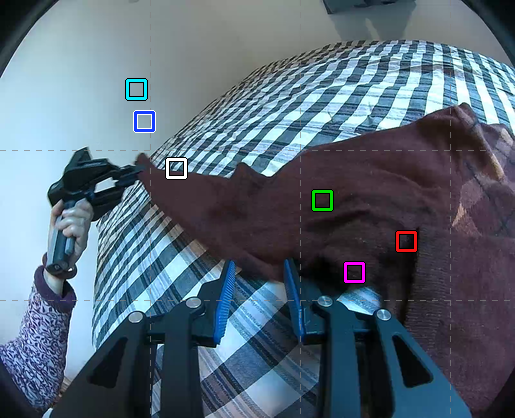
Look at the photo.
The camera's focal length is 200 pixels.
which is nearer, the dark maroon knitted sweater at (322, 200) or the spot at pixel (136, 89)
the dark maroon knitted sweater at (322, 200)

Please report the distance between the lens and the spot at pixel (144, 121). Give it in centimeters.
around 62.6cm

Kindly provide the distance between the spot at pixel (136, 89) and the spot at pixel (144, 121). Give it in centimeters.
around 15.2cm

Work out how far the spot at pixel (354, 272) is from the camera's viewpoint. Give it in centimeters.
around 9.2cm

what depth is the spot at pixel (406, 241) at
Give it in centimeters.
around 8.2cm

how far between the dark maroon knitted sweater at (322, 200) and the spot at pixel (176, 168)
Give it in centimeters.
around 31.5cm

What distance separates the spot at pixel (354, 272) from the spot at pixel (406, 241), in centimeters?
around 3.4cm

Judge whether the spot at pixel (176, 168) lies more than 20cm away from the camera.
yes

